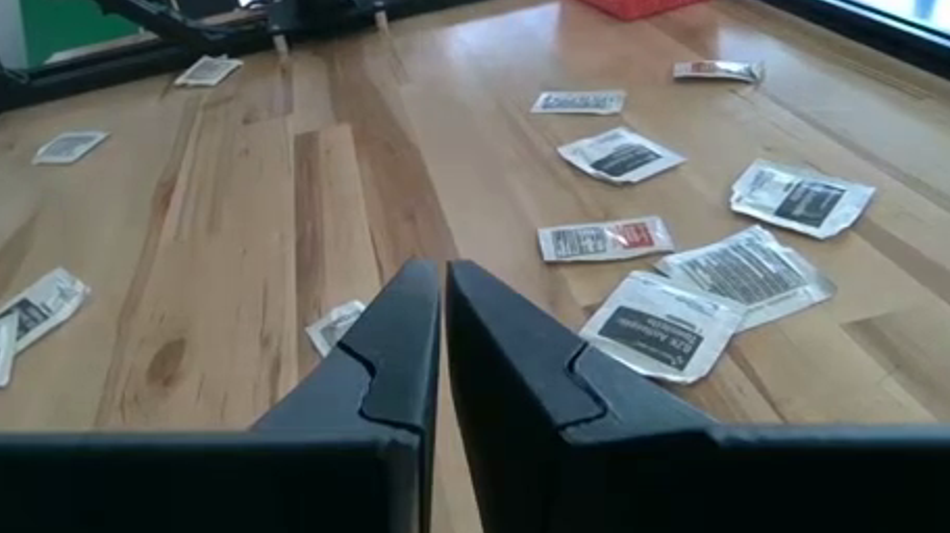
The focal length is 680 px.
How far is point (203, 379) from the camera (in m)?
0.31
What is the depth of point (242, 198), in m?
0.45
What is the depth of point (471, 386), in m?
0.09
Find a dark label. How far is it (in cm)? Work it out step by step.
Location: (642, 332)
Edge pixels: (611, 318), (691, 353)
Size in the image = sqrt((691 - 611)^2 + (353 - 318)^2) = 87 px
Actual size ≈ 3.4 cm
Distance = focal length * actual size / size in the image = 680 * 3.4 / 87 = 26.6 cm
